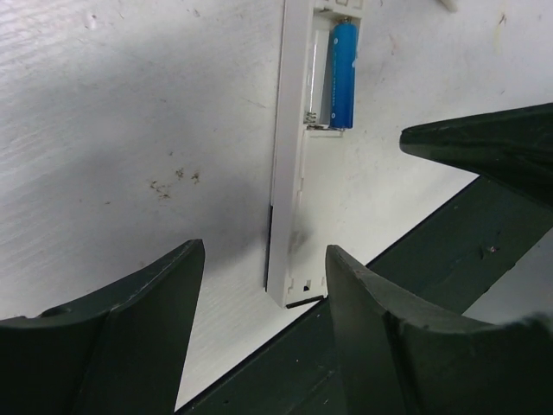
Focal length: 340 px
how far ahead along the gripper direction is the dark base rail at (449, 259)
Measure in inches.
2.8 in

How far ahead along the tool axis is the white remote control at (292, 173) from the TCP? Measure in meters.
0.033 m

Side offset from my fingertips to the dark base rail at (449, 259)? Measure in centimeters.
right: 15.2 cm

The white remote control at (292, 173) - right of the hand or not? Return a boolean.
true

